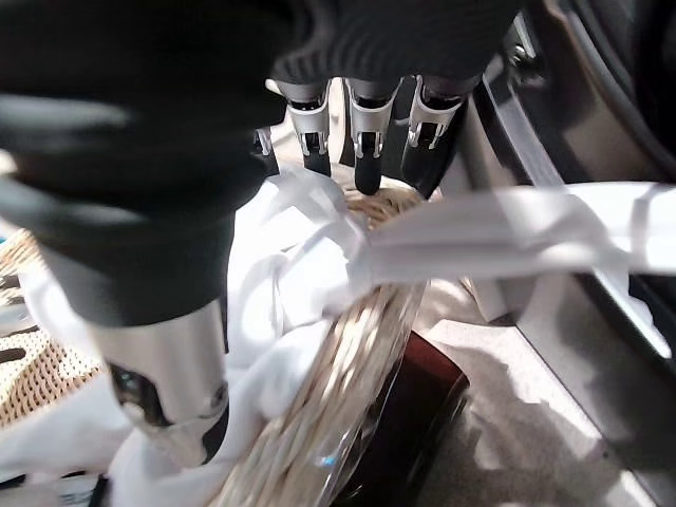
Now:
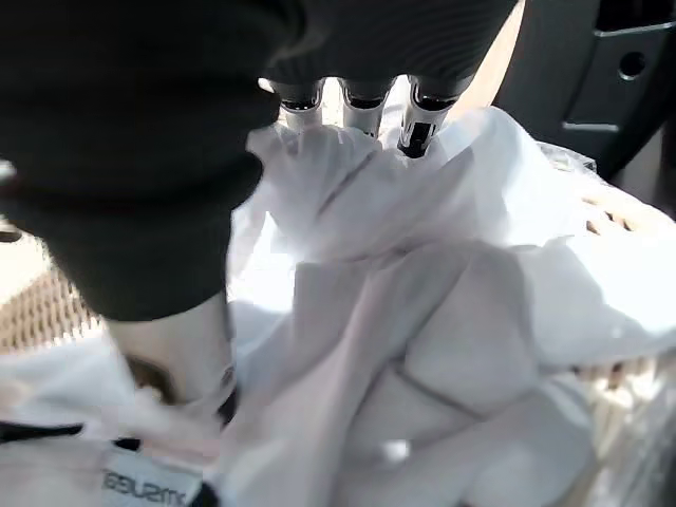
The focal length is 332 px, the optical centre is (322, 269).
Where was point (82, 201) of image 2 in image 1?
on the gripper
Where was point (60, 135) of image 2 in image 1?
on the gripper
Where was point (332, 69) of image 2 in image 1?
on the gripper
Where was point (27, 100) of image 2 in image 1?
on the gripper
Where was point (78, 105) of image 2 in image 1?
on the gripper
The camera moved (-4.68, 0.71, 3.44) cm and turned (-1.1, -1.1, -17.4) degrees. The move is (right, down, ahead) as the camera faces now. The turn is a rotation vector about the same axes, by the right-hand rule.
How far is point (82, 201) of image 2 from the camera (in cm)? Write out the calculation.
Same point in image 1: it moves with the camera, so can't triangulate
Estimated depth ≈ 5.3 cm
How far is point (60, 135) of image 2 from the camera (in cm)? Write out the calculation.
Same point in image 1: it moves with the camera, so can't triangulate
Estimated depth ≈ 4.5 cm
